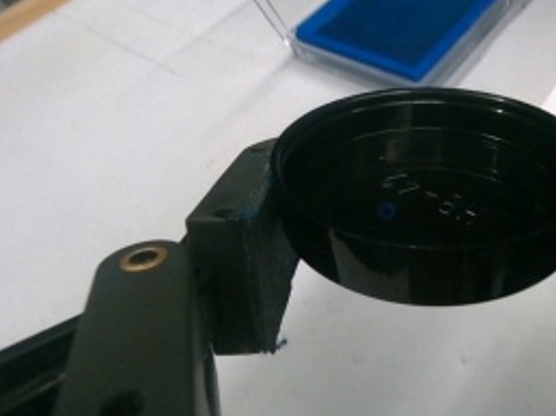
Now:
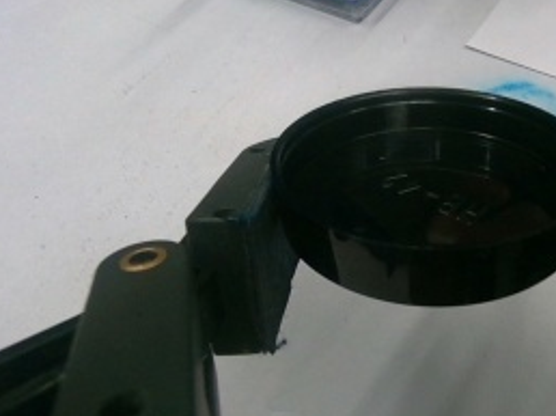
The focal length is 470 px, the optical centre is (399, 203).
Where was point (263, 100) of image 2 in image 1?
hidden
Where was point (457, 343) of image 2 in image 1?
out of view
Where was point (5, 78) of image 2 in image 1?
[104, 149]
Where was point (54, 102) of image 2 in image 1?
[146, 173]
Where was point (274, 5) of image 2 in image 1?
[343, 88]
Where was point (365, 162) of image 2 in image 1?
moved
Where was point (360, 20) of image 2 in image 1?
hidden
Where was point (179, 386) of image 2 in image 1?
on the gripper
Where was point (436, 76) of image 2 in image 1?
hidden
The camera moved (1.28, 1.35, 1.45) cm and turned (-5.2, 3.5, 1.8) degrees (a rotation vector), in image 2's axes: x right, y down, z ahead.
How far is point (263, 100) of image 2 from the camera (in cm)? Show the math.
Match in image 1: hidden, so can't triangulate
Estimated depth ≈ 19.0 cm
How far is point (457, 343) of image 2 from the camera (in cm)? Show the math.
Match in image 1: out of view, so can't triangulate
Estimated depth ≈ 13.4 cm
